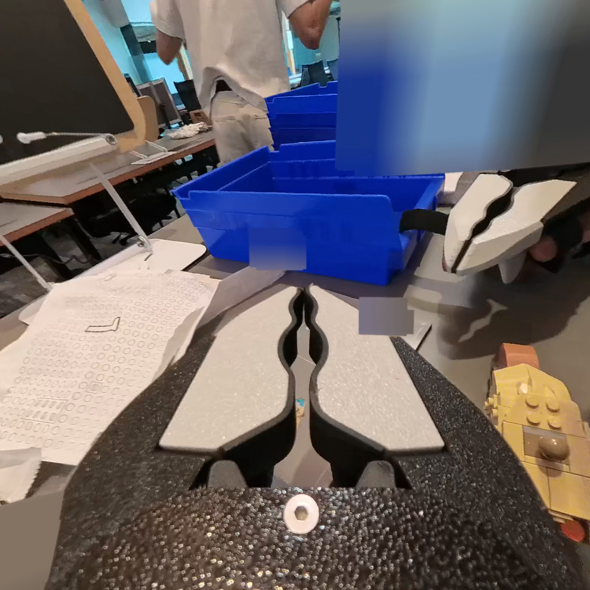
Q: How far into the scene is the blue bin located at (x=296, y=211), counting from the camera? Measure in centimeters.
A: About 30.5 cm.
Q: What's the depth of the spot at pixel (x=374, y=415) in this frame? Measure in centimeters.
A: 6.7 cm from the camera.
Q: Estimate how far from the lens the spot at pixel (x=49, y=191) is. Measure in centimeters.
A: Depth: 153.1 cm.
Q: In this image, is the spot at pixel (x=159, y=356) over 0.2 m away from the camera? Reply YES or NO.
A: YES
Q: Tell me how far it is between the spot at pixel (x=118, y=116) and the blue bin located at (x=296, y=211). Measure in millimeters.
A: About 328 mm apart.
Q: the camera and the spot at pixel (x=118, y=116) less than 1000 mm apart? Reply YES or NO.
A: YES
